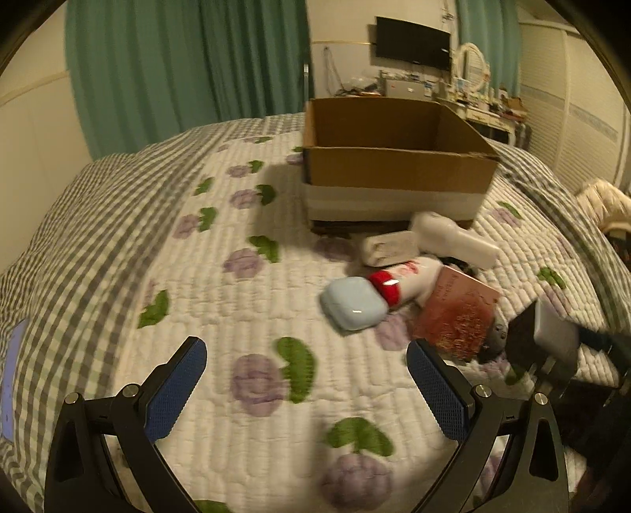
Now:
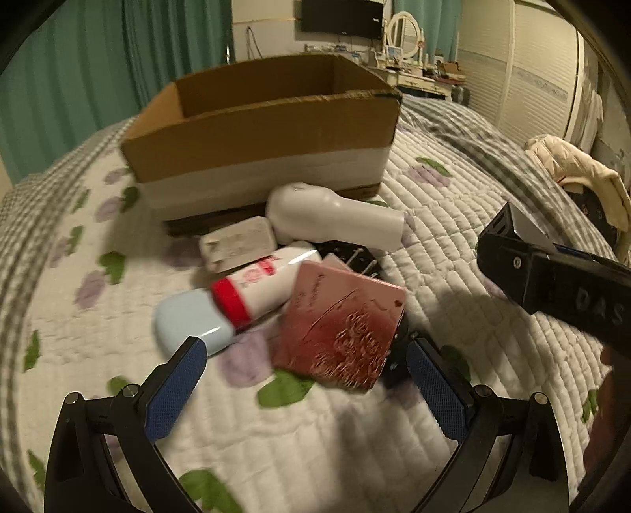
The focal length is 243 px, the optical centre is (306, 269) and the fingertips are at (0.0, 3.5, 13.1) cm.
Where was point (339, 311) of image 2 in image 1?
[461, 302]
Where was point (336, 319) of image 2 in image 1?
[458, 307]
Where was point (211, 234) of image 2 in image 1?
[374, 237]
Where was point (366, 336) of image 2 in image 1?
[475, 321]
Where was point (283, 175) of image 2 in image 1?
[421, 203]
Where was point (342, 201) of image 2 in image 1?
[461, 230]
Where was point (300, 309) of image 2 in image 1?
[438, 297]
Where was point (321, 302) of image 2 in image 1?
[451, 294]
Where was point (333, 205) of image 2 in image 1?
[456, 232]
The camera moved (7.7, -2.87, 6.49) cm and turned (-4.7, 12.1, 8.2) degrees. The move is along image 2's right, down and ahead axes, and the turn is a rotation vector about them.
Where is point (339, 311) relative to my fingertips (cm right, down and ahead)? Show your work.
Same point in image 1: (461, 302)
Lens distortion: too large to triangulate
Depth by eye ≈ 13.8 cm
Right of the camera = (x - centre x) * depth / focal length = (339 - 306) * 13.8 / 243 = 1.9 cm
Down from the camera = (y - centre y) * depth / focal length = (311 - 269) * 13.8 / 243 = 2.4 cm
From the fingertips = (right, down, depth) - fingertips = (1.9, 2.4, 13.8) - (0.0, 3.5, 13.1) = (1.9, -1.1, 0.7) cm
Is that point where the fingertips would close? maybe
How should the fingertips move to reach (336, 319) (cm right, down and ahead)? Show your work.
Same point in image 1: (458, 307)
Lens distortion: too large to triangulate
Depth by eye ≈ 13.8 cm
Right of the camera = (x - centre x) * depth / focal length = (336 - 306) * 13.8 / 243 = 1.7 cm
Down from the camera = (y - centre y) * depth / focal length = (319 - 269) * 13.8 / 243 = 2.8 cm
From the fingertips = (right, down, depth) - fingertips = (1.7, 2.8, 13.8) - (0.0, 3.5, 13.1) = (1.7, -0.7, 0.7) cm
Is that point where the fingertips would close? maybe
